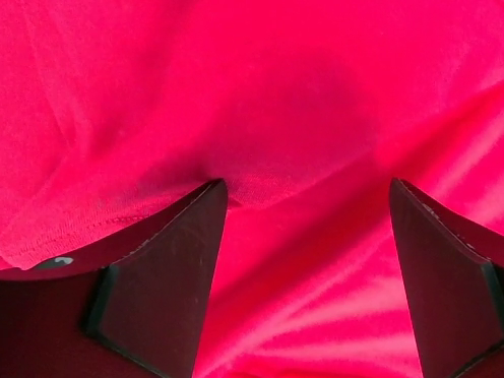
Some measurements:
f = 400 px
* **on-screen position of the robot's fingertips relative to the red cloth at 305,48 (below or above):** below
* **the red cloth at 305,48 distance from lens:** 144 mm
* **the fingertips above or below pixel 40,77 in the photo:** below
